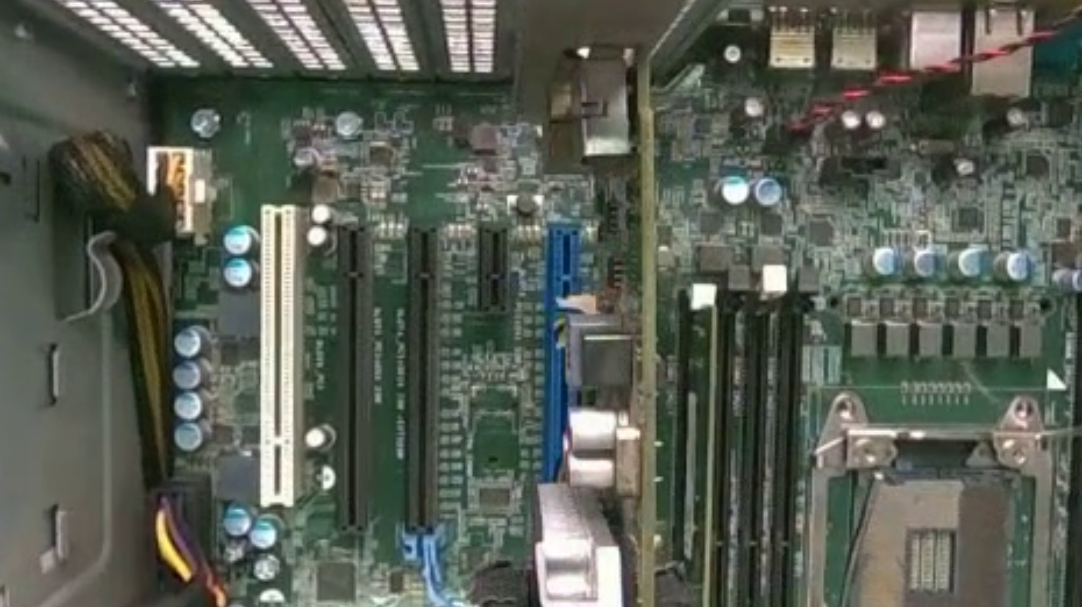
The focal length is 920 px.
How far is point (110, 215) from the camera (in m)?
0.205
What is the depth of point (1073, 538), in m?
0.282
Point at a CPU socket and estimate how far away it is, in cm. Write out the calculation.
Location: (934, 554)
Endpoints: (803, 537), (1050, 548)
Size in the image = sqrt((1050 - 803)**2 + (548 - 537)**2) = 247 px
Physical size ~ 7.9 cm
Depth = focal length * physical size / size in the image = 920 * 7.9 / 247 = 29.4 cm
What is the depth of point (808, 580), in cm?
28.0
